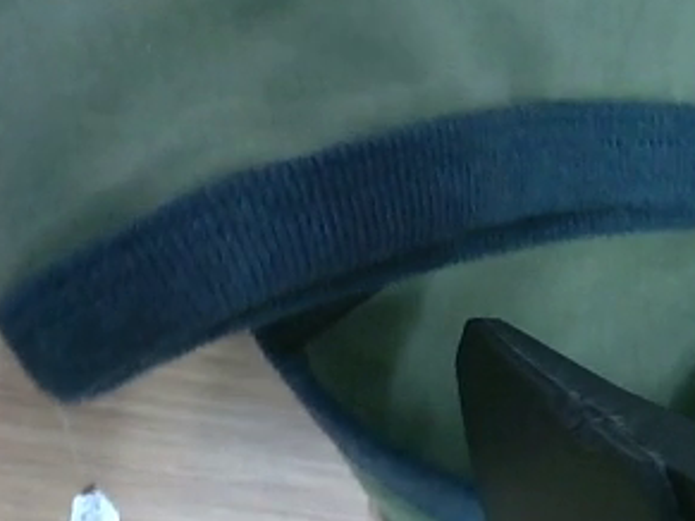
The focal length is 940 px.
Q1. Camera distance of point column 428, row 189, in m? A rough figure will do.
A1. Roughly 0.12 m from the viewpoint.

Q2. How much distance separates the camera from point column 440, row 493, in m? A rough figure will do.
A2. I'd estimate 0.16 m.

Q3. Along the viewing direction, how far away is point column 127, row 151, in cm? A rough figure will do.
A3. Roughly 11 cm.

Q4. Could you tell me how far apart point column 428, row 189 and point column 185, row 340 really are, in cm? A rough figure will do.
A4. About 4 cm.

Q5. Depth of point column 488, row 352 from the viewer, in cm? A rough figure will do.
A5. Its depth is about 14 cm.

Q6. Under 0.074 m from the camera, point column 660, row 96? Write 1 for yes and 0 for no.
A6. 0

